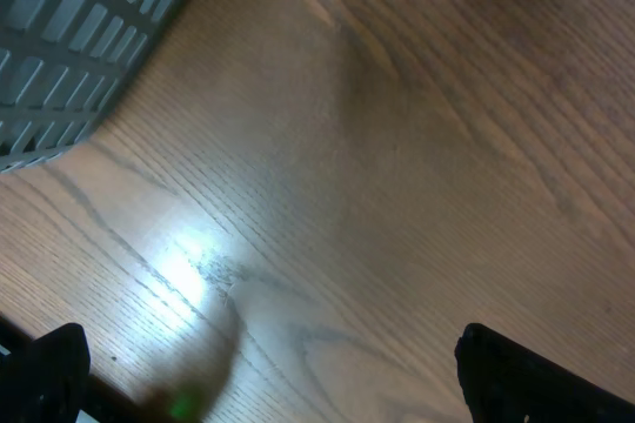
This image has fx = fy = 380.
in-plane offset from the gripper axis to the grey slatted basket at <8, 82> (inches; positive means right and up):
(-4.6, 2.0)
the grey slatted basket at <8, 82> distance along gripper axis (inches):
4.2
